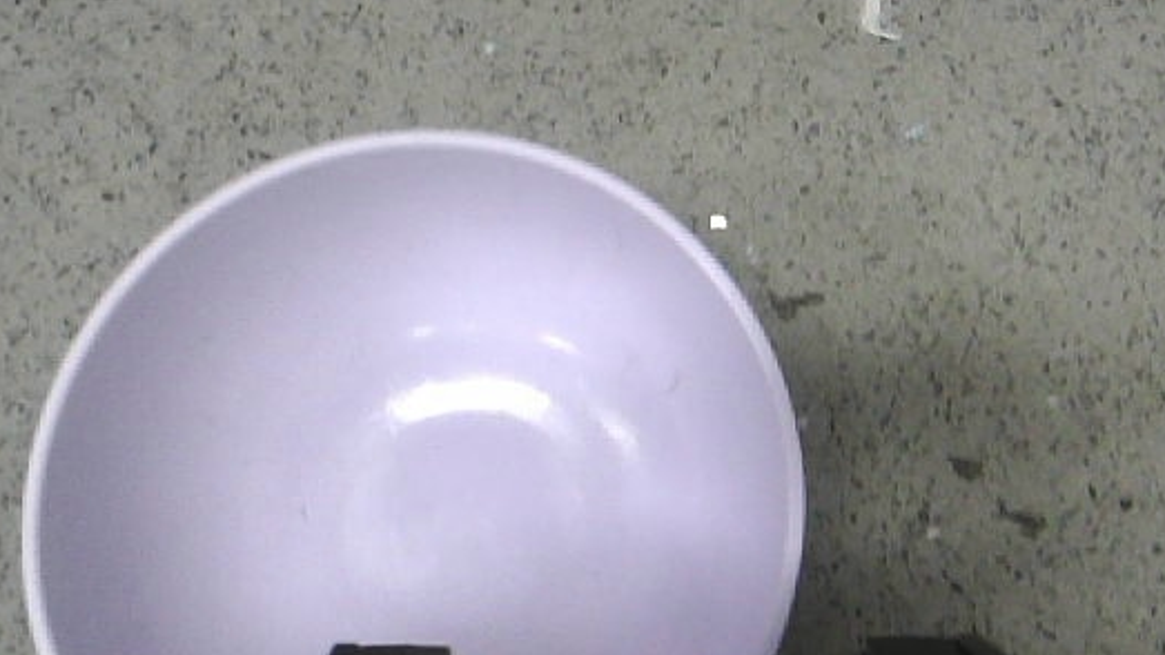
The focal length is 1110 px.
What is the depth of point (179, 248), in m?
0.204
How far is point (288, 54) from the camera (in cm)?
27.4
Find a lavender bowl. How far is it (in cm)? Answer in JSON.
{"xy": [410, 482], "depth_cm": 24.1}
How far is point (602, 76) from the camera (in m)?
0.273
